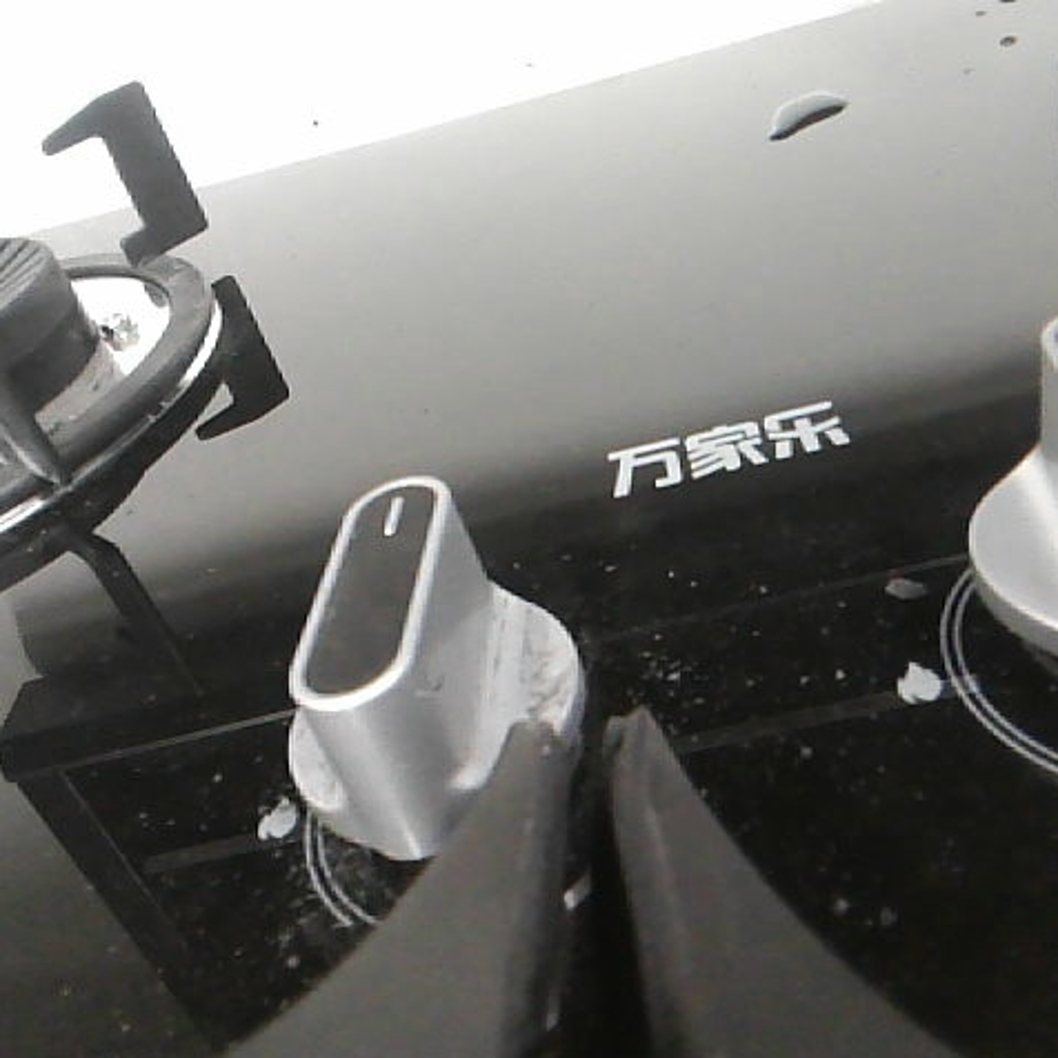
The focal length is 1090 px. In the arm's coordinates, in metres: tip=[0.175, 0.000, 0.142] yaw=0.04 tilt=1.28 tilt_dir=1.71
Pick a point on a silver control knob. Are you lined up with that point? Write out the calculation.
Silver control knob: pixel (410, 663)
Spot straight below the gripper: (654, 966)
Error right in the image: about -0.020 m
Error up in the image: about 0.021 m
Image right, in the arm's axes = (cos(yaw), sin(yaw)) = (cos(0.04), sin(0.04)) = (0.999, 0.040)
Image up, in the arm's axes = (-sin(yaw), cos(yaw)) = (-0.040, 0.999)
Move = error right * image right + error up * image up = -0.020 * (0.999, 0.040) + 0.021 * (-0.040, 0.999) = (-0.021, 0.020) m
New position = tip + move = (0.175, 0.000) + (-0.021, 0.020) = (0.154, 0.020) m
Length of the move = sqrt((-0.021)^2 + 0.020^2) = 0.029 m
Lined up (within 0.02 m)? 0.029 >= 0.02, so no
